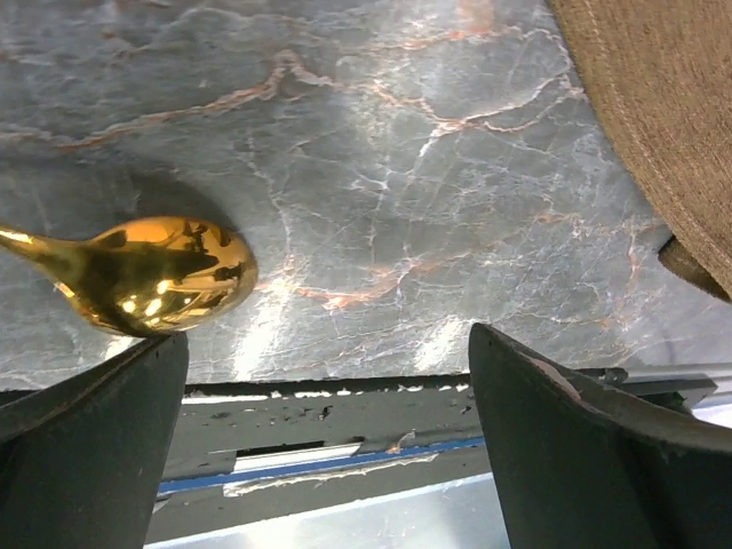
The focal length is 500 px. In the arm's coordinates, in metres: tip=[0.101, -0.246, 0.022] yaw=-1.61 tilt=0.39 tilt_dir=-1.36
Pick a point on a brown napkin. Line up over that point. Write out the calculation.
Brown napkin: at (691, 63)
Going straight down, the gripper lands at: (305, 300)
Offset right in the image ≈ 0.121 m
Offset up in the image ≈ 0.061 m
Image right, in the arm's axes = (cos(yaw), sin(yaw)) = (cos(-1.61), sin(-1.61)) = (-0.039, -0.999)
Image up, in the arm's axes = (-sin(yaw), cos(yaw)) = (0.999, -0.039)
Move = offset right × image right + offset up × image up = 0.121 × (-0.039, -0.999) + 0.061 × (0.999, -0.039) = (0.056, -0.123) m
New position = tip + move = (0.101, -0.246) + (0.056, -0.123) = (0.157, -0.369) m
Length of the move = √(0.056² + (-0.123)²) = 0.135 m
Lined up before moving (within 0.02 m)? 0.135 ≥ 0.02, so no
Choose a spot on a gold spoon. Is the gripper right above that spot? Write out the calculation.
Gold spoon: at (149, 279)
Going straight down, the gripper lands at: (305, 300)
Offset right in the image ≈ -0.041 m
Offset up in the image ≈ 0.037 m
Image right, in the arm's axes = (cos(yaw), sin(yaw)) = (cos(-1.61), sin(-1.61)) = (-0.039, -0.999)
Image up, in the arm's axes = (-sin(yaw), cos(yaw)) = (0.999, -0.039)
Move = offset right × image right + offset up × image up = -0.041 × (-0.039, -0.999) + 0.037 × (0.999, -0.039) = (0.039, 0.040) m
New position = tip + move = (0.101, -0.246) + (0.039, 0.040) = (0.140, -0.206) m
Length of the move = √(0.039² + 0.040²) = 0.056 m
Lined up (within 0.02 m)? 0.056 ≥ 0.02, so no
